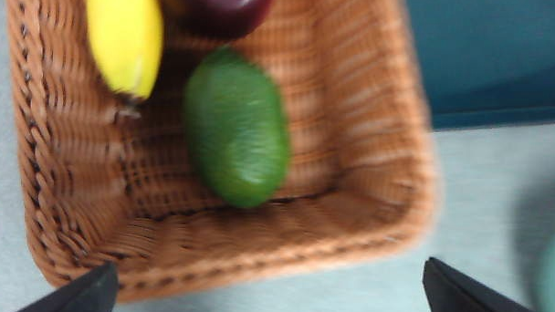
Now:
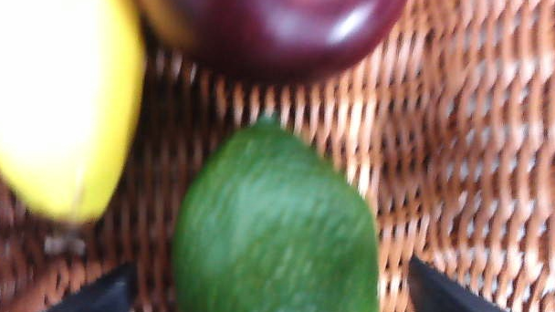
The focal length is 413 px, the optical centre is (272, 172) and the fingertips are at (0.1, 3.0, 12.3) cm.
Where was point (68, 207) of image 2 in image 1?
[133, 86]
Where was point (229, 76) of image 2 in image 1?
[201, 33]
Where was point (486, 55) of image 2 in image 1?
[341, 22]
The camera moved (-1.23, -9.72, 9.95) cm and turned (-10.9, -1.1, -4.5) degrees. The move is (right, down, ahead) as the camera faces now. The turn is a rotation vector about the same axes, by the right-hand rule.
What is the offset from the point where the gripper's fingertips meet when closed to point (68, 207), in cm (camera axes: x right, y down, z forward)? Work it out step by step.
Same point in image 1: (133, 86)
Lens distortion: small
Corrected for the turn = (133, 86) rotated by (10.9, 1.1, 4.5) degrees = (144, -11)
Parallax in y = -11 - 207 = -218 px
Pixels from centre = -11 - 172 = -183 px
Depth = (focal length × move down - pixels from centre × move ahead) / parallax = (413 × (-9.72) - (-183) × 9.95) / (-218) = (-4014.36 - (-1820.85)) / (-218) = -2193.51 / (-218) = 10.1 cm
Right of the camera = (x - centre x) × depth / focal length = (68 - 272) × 10.1 / 413 = -5.0 cm
Down from the camera = (y - centre y) × depth / focal length = (207 - 172) × 10.1 / 413 = 0.9 cm
Offset = (right, down, depth) - fingertips = (-5.0, 0.9, 10.1) - (0.1, 3.0, 12.3) = (-5.1, -2.1, -2.2) cm
Between the fingers? no
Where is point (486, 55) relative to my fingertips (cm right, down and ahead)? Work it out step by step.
Same point in image 1: (341, 22)
Lens distortion: small
Corrected for the turn = (341, 22) rotated by (10.9, 1.1, 4.5) degrees = (372, -68)
Parallax in y = -68 - 55 = -123 px
Pixels from centre = -68 - 172 = -240 px
Depth = (focal length × move down - pixels from centre × move ahead) / parallax = (413 × (-9.72) - (-240) × 9.95) / (-123) = (-4014.36 - (-2388)) / (-123) = -1626.36 / (-123) = 13.2 cm
Right of the camera = (x - centre x) × depth / focal length = (486 - 272) × 13.2 / 413 = 6.8 cm
Down from the camera = (y - centre y) × depth / focal length = (55 - 172) × 13.2 / 413 = -3.7 cm
Offset = (right, down, depth) - fingertips = (6.8, -3.7, 13.2) - (0.1, 3.0, 12.3) = (6.7, -6.7, 0.9) cm
Between the fingers? no
